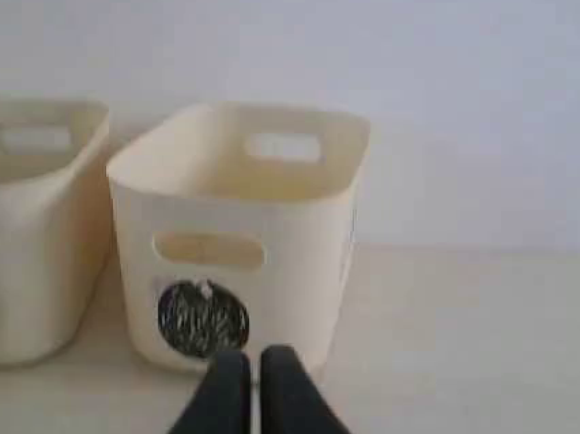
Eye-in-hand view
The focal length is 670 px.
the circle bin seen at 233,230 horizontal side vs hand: left
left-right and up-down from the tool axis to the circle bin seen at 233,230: 1.3 centimeters left, then 9.1 centimeters down
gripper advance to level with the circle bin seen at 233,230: 30.6 centimeters
